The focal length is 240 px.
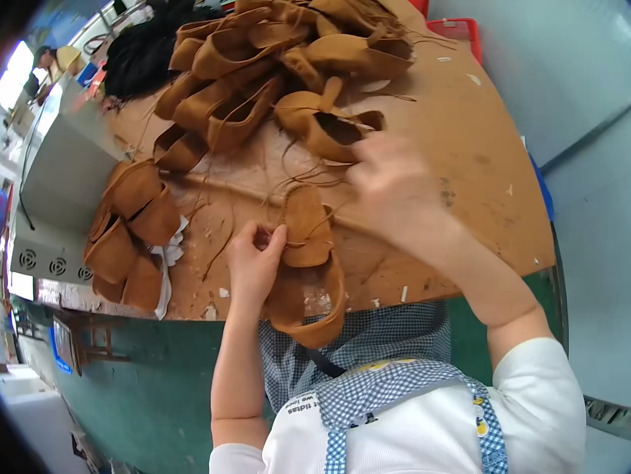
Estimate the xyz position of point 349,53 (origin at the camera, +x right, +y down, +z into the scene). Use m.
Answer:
(0.054, -0.339, 0.350)

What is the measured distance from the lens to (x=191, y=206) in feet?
1.363

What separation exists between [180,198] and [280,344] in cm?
36.1

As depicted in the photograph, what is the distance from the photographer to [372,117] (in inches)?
13.50

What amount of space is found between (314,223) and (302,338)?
0.519 feet

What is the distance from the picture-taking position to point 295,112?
1.217ft

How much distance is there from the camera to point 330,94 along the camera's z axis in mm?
369

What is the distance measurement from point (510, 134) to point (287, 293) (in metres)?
0.572

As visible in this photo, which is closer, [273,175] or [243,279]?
[243,279]

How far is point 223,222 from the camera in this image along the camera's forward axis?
405mm

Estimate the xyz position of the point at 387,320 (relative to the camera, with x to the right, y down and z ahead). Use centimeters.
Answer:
(13.6, 16.2, 43.2)

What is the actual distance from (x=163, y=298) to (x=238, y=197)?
9.25 inches

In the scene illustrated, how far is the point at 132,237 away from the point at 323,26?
1.813 feet

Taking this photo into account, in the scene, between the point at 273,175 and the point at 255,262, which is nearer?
the point at 255,262

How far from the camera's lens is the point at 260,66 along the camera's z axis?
38.7 cm

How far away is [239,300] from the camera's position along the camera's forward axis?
0.297 metres

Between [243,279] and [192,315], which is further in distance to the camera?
[192,315]

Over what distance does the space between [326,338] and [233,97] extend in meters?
0.427

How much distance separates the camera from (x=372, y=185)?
0.794 feet

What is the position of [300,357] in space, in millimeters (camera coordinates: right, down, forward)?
(-33, 241, 447)

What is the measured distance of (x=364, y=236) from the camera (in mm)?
368
